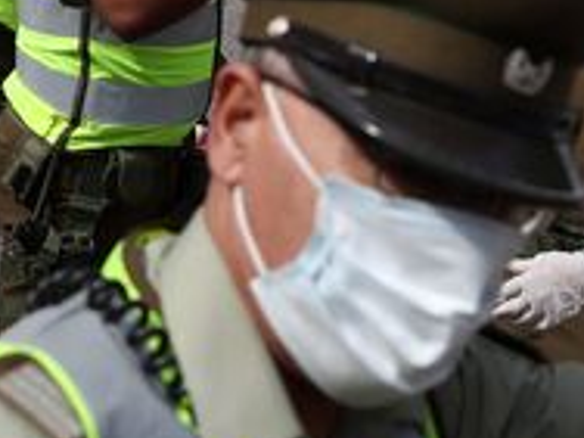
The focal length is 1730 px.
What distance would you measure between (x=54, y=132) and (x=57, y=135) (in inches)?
0.7

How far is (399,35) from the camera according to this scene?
1411 mm

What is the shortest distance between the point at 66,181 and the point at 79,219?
8 centimetres

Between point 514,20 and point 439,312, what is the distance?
0.25m

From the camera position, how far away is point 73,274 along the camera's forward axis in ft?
5.31

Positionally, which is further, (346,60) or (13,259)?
(13,259)

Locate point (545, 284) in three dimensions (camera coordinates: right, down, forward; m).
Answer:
(0.44, 0.12, 3.02)

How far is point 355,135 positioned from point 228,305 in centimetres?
18

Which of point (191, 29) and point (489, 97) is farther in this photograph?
point (191, 29)

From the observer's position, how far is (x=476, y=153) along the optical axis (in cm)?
140

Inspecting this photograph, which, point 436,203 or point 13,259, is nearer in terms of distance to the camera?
point 436,203

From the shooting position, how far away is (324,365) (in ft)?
4.74

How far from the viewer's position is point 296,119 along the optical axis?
1.42 m

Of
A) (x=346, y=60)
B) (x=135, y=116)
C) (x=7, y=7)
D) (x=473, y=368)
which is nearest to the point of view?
(x=346, y=60)

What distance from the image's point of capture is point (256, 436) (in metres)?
1.39

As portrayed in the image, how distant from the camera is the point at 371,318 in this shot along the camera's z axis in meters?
1.43

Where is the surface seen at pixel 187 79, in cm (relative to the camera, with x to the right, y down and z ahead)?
(-22, -30, 374)

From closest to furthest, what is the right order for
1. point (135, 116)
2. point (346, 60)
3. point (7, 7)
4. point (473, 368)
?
point (346, 60) → point (473, 368) → point (135, 116) → point (7, 7)

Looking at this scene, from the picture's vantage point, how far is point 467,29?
1421mm

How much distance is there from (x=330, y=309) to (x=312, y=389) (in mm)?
125

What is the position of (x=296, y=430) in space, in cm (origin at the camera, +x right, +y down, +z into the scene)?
(0, 17, 141)

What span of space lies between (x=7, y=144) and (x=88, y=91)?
0.25 metres

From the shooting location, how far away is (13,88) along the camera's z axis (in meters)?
3.84
